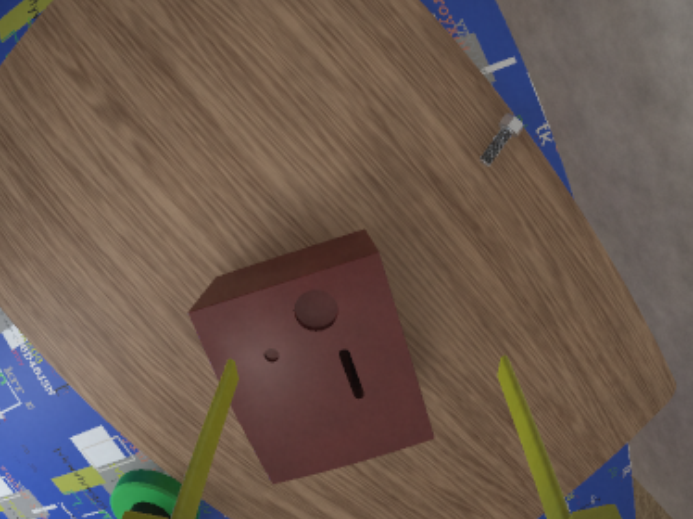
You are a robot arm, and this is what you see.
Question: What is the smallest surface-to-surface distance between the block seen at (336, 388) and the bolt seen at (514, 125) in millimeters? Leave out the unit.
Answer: 99

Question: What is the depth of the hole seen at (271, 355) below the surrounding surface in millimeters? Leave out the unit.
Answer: 5

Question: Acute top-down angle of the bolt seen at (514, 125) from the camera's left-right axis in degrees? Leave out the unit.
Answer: 54

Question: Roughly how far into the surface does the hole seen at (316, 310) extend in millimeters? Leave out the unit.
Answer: 6

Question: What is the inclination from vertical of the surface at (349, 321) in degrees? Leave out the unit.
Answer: 90

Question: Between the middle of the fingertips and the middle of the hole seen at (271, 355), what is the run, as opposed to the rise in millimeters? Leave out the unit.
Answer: 61

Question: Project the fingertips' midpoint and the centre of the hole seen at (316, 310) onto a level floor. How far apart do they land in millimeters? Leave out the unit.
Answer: 22

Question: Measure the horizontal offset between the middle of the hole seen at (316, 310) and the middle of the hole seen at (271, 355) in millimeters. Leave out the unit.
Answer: 39

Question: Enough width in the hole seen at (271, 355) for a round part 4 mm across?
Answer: yes

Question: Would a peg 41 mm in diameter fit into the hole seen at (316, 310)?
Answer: no

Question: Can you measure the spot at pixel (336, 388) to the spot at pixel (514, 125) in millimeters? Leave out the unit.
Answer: 221

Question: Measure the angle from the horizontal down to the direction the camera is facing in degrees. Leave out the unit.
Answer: 76

